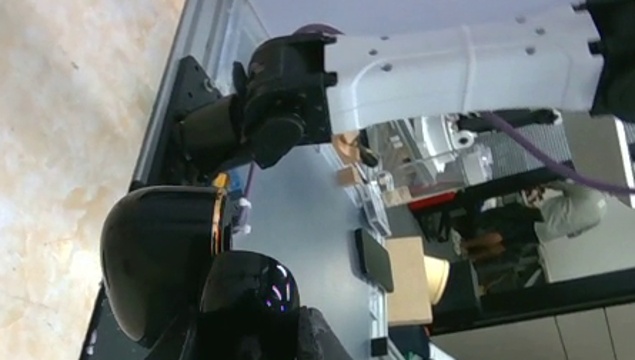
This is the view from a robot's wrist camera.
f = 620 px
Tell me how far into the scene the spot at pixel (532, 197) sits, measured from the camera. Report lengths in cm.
481.5cm.
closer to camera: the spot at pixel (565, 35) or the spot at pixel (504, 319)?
The spot at pixel (565, 35).
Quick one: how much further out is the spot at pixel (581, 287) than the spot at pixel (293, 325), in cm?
408.9cm.
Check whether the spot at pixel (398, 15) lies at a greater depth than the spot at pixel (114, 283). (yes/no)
Yes.
